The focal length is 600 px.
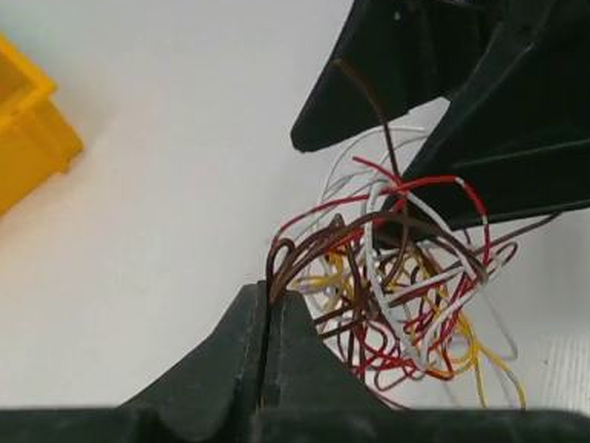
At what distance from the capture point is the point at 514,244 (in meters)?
0.39

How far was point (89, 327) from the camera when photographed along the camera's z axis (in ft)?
1.37

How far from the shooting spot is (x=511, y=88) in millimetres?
184

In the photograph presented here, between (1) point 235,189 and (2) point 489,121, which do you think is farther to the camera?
(1) point 235,189

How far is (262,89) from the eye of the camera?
1.654ft

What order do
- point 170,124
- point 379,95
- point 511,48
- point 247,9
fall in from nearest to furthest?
point 511,48
point 379,95
point 170,124
point 247,9

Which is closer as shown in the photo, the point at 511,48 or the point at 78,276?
the point at 511,48

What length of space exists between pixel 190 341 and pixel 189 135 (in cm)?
17.5

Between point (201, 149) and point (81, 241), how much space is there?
11.7 centimetres

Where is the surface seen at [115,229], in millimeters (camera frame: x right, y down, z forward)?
(-136, 6, 456)

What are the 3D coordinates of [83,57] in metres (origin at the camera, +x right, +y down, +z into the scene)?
(-0.196, -0.151, 0.555)

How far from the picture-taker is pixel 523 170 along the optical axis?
20.1 cm

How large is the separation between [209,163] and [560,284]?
27.0 centimetres

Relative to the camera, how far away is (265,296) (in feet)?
0.44

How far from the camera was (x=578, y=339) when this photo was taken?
14.46 inches

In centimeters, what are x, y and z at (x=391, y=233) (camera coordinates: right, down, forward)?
(3.0, 0.4, 18.9)

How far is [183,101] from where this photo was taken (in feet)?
1.68

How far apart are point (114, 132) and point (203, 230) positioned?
131 millimetres

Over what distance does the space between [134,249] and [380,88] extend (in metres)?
0.24

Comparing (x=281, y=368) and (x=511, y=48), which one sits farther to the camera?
(x=511, y=48)

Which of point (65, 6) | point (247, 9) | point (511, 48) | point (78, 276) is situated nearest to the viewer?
point (511, 48)

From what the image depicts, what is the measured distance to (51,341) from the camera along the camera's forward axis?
0.42 meters

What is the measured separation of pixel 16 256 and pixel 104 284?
0.08 metres
